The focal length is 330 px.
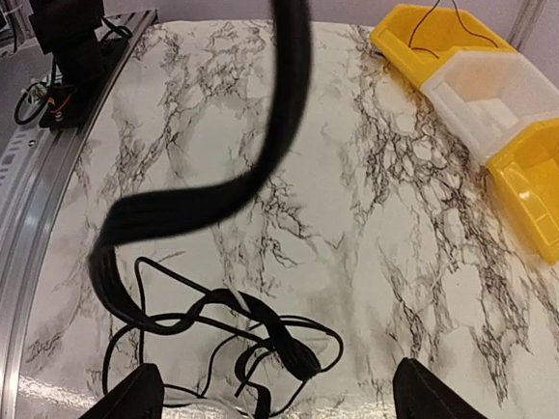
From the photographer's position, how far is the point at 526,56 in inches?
20.29

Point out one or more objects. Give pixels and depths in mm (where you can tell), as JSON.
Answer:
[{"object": "table", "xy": [381, 228], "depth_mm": 275}, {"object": "looped cables", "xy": [254, 349]}]

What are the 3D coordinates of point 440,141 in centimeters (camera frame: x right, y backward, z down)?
(18.1, -34.1, -7.7)

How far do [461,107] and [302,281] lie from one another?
0.251 meters

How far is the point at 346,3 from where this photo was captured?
514mm

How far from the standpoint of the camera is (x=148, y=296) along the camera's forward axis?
9.17 inches

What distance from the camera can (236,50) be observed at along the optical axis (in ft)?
1.382

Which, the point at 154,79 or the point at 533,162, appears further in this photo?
the point at 154,79

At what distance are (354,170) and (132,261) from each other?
0.214 metres

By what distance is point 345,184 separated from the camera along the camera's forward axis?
299 millimetres

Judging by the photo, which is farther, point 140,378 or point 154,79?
point 154,79

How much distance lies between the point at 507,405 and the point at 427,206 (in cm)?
19.2

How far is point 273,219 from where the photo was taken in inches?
10.84

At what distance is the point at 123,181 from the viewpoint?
0.291 metres

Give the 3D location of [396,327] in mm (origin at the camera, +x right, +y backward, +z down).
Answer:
(88, -228, 88)

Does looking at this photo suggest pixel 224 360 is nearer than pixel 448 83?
Yes

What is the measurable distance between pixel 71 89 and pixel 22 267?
0.776 ft

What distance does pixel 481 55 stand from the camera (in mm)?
320
